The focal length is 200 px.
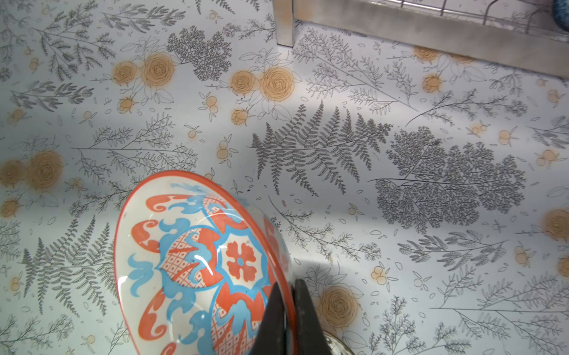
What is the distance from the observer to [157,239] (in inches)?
5.17

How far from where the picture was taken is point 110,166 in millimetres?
233

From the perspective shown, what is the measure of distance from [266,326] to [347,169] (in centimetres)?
18.0

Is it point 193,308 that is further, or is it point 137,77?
point 137,77

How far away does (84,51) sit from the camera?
24.9 centimetres

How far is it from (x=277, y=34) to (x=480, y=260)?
12.43 inches

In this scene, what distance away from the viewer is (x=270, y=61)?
9.36 inches

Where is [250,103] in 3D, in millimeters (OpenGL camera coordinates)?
(-43, 82, -234)

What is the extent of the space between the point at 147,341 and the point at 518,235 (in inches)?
13.30

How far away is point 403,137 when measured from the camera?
0.729 feet

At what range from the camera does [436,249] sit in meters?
0.21

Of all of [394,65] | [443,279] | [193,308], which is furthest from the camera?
[394,65]

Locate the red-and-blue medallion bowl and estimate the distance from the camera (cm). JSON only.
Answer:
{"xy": [197, 261], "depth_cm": 13.9}

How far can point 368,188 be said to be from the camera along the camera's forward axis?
0.717ft

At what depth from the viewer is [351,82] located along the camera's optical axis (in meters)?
0.23

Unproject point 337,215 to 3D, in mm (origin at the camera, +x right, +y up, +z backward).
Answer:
(55, -37, -217)

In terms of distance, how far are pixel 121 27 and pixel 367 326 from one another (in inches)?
17.13

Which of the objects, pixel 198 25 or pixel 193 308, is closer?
pixel 193 308
